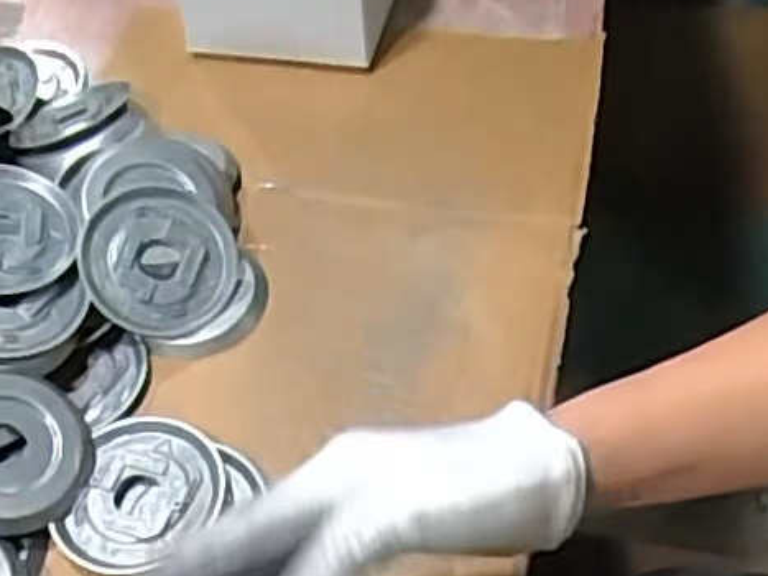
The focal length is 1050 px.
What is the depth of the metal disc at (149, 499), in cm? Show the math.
Endpoints: (181, 422), (106, 575)
Actual size ≈ 8.5 cm
Apparent size = √((181 − 106)² + (575 − 422)²) = 170 px
Depth = focal length × actual size ÷ apparent size = 1050 × 8.5 ÷ 170 = 52.5 cm
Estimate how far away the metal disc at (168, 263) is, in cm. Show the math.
Endpoints: (77, 262), (238, 262)
Actual size ≈ 8.9 cm
Apparent size = 238 − 77 = 161 px
Depth = focal length × actual size ÷ apparent size = 1050 × 8.9 ÷ 161 = 58.0 cm
